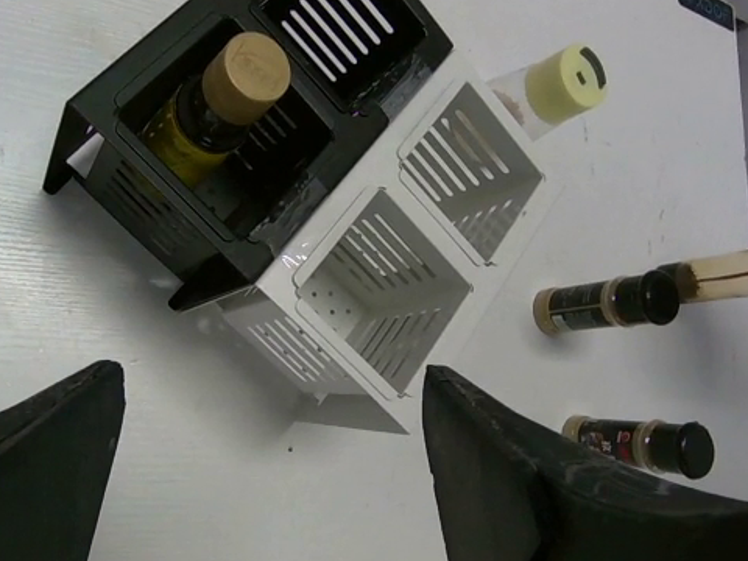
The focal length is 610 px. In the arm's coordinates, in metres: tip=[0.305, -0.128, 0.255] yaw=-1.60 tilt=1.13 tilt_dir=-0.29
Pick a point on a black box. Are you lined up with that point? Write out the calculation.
Black box: at (119, 184)
Going straight down, the gripper lands at: (91, 397)
Offset right in the picture ≈ -0.005 m, after correcting for the viewing angle (in raw pixels, the point is right of the landing spot)
Offset up in the picture ≈ 0.106 m
Picture right, in the arm's axes = (cos(yaw), sin(yaw)) = (cos(-1.60), sin(-1.60)) = (-0.029, -1.000)
Picture up, in the arm's axes = (-sin(yaw), cos(yaw)) = (1.000, -0.029)
Move = offset right * picture right + offset up * picture up = -0.005 * (-0.029, -1.000) + 0.106 * (1.000, -0.029) = (0.106, 0.002) m
Goal = tip + move = (0.305, -0.128) + (0.106, 0.002) = (0.411, -0.126) m
Distance to move = sqrt(0.106^2 + 0.002^2) = 0.106 m
Lined up (within 0.02 m)? 0.106 >= 0.02, so no
